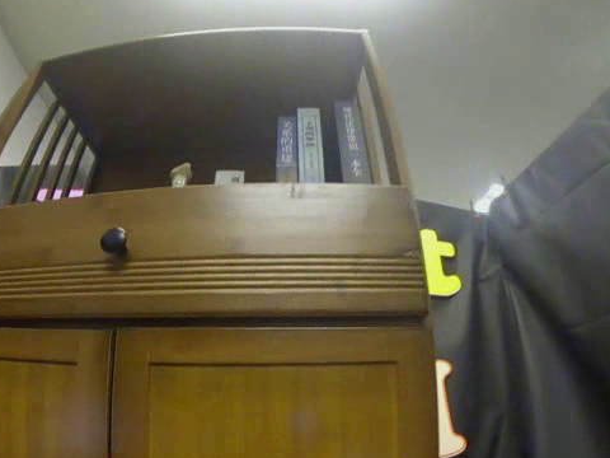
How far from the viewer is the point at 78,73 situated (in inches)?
26.36

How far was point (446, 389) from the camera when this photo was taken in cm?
105.2

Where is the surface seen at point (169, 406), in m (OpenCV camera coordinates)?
(-0.109, 0.155, 0.283)

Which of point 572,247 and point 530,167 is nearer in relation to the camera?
point 572,247

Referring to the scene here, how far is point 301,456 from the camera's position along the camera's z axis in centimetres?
26.6

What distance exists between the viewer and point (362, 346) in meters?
0.316

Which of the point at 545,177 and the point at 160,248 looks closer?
the point at 160,248

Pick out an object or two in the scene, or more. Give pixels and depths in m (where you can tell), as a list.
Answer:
- shoe cabinet (172, 423): 0.276 m
- small glossy dark knob (113, 241): 0.344 m
- ceiling (515, 15)

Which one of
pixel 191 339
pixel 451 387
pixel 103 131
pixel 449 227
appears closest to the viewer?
pixel 191 339

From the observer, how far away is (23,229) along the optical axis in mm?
370

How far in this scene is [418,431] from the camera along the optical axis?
0.277 meters

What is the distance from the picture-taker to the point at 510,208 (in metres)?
1.266

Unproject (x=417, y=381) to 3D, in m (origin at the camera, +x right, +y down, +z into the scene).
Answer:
(0.093, 0.135, 0.300)

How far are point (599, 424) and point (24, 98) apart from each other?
1.384 metres

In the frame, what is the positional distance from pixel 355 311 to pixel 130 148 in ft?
2.525

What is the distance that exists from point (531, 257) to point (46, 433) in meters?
1.223

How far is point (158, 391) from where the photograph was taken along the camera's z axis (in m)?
0.290

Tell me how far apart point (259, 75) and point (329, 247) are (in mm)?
502
